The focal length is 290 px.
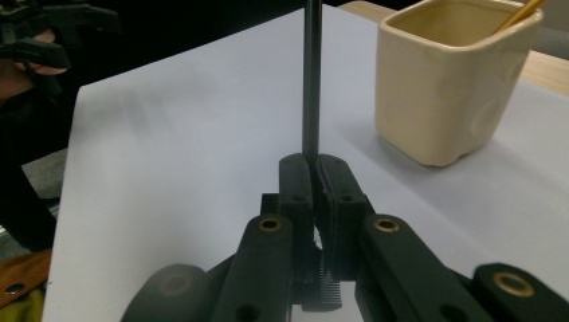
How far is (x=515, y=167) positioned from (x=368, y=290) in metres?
0.24

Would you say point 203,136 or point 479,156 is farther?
point 203,136

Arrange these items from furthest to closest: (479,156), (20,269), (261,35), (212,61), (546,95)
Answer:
(261,35)
(212,61)
(20,269)
(546,95)
(479,156)

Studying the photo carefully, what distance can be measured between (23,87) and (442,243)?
49.8cm

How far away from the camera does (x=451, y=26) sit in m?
0.24

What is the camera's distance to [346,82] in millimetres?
372

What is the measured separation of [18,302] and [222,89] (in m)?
0.33

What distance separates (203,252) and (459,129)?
0.22 m

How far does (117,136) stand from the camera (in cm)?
38.3

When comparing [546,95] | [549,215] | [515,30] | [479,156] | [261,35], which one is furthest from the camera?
[261,35]

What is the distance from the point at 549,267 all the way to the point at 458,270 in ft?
0.17

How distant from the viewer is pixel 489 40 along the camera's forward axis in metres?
0.17

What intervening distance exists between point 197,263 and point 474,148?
9.71 inches

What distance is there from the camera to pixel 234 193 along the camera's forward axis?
27.3 cm

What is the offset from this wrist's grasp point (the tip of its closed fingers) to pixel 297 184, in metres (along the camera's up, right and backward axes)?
(-0.001, -0.005, 0.027)

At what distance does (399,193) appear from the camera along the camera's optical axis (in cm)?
23.9

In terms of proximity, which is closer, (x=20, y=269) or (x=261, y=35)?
(x=20, y=269)

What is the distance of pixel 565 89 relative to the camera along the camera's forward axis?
1.039 ft

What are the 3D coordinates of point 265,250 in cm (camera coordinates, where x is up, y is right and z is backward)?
(-1.9, -0.4, -6.2)

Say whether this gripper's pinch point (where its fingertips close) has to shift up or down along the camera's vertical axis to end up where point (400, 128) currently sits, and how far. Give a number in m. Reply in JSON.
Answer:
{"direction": "up", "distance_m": 0.034}

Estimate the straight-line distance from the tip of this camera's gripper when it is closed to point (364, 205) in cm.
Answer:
3.9

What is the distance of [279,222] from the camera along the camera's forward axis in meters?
0.07

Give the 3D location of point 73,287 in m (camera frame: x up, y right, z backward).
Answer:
(-0.103, -0.170, -0.233)

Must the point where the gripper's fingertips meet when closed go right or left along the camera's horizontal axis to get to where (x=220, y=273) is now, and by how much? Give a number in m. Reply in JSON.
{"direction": "left", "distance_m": 0.023}

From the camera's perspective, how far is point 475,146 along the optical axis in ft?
0.80

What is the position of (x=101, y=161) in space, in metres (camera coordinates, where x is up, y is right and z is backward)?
(-0.002, -0.220, -0.349)

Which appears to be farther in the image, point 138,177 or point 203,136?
point 203,136
